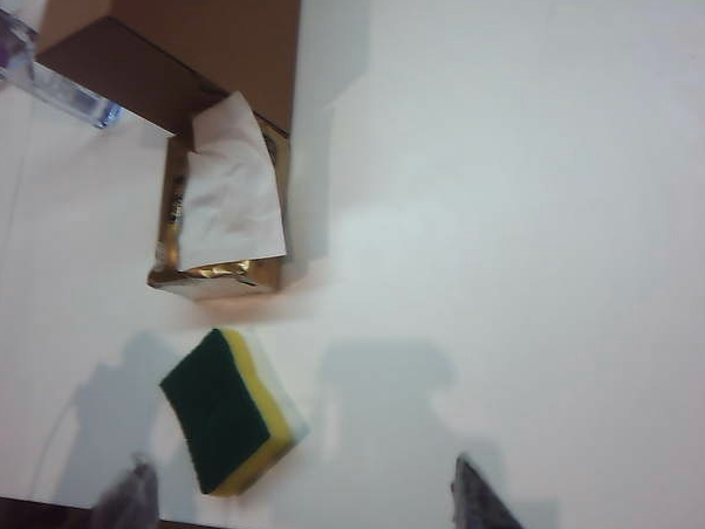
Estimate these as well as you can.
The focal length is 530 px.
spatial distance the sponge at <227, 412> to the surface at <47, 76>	41.0 centimeters.
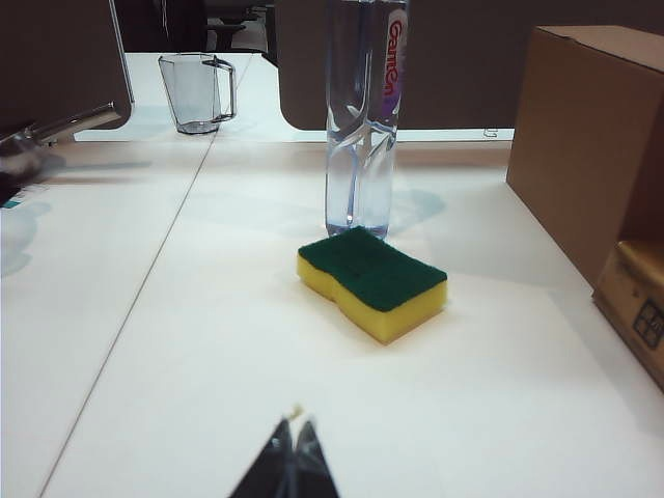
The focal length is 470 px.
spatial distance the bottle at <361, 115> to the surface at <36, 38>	46.6 centimeters.
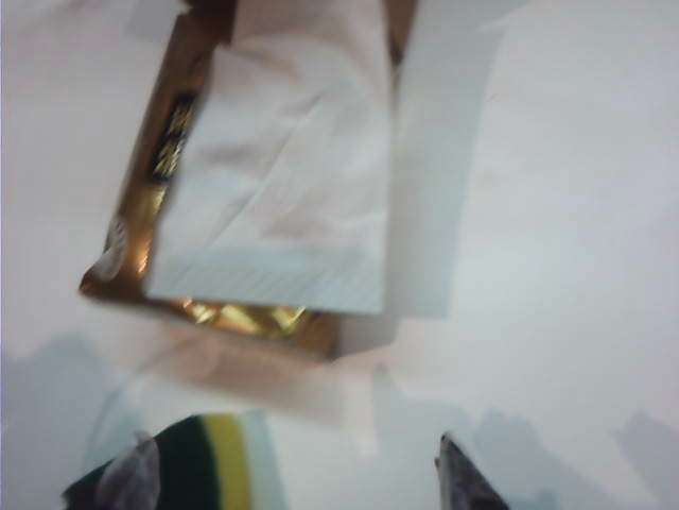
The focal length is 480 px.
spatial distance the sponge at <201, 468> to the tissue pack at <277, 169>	11.5 centimeters.
